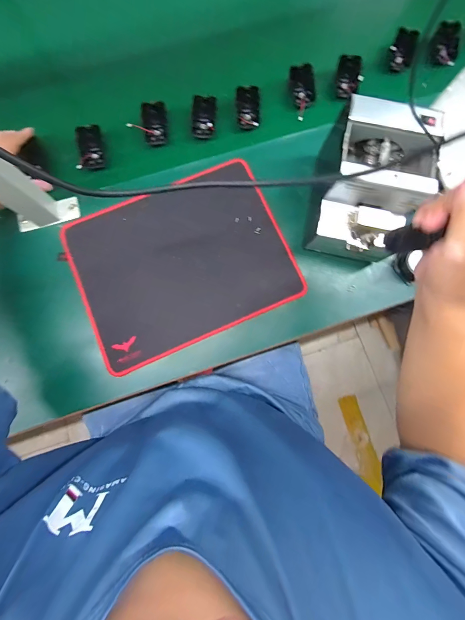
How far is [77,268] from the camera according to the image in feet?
1.576

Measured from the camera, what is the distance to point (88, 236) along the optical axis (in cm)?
48.3

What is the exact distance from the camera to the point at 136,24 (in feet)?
1.991

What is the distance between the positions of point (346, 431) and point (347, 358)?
25.7 cm

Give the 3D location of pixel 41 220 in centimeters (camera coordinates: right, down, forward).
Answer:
(-31.8, -15.2, 48.2)

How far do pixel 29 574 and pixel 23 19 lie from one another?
0.874 metres

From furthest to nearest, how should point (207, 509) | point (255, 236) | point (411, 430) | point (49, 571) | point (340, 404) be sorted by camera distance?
point (340, 404) > point (255, 236) > point (411, 430) > point (207, 509) > point (49, 571)

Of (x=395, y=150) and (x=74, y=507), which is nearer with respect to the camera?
(x=74, y=507)

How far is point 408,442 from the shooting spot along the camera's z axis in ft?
1.262

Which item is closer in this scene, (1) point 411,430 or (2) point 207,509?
(2) point 207,509

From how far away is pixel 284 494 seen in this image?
27.5 centimetres

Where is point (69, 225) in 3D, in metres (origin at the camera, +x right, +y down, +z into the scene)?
(-0.270, -0.143, 0.480)

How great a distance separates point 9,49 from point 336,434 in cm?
141.1

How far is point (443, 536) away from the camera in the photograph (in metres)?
0.264

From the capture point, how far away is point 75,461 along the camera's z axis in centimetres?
34.0

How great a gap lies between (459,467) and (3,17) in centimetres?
101.4

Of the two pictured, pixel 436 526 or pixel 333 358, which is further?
pixel 333 358

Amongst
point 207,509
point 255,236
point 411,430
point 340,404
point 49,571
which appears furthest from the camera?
point 340,404

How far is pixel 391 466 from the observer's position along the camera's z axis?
378mm

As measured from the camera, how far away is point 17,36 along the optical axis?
0.538 meters

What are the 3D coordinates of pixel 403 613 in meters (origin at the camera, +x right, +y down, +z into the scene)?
(0.106, 0.187, 0.213)

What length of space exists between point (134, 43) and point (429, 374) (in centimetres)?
86.2

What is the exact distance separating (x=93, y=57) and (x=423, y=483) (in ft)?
3.057
